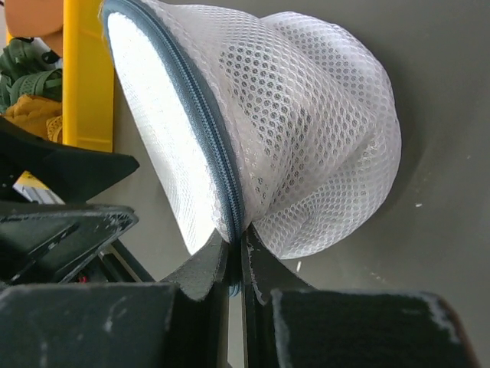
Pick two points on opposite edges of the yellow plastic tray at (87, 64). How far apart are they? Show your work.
True span ≈ 6.0 cm
Edges: (62, 75), (113, 76)
Span in the image = √((113 − 62)² + (76 − 75)²) = 51 px
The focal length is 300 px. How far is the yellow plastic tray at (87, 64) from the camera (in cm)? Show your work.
Depth = focal length × true span ÷ span in the image = 300 × 6.0 ÷ 51 = 35.3 cm
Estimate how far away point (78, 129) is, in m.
0.34
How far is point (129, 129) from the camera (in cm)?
35.9
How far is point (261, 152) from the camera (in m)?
0.12
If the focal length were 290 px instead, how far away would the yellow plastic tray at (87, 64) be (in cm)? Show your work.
Depth = focal length × true span ÷ span in the image = 290 × 6.0 ÷ 51 = 34.1 cm
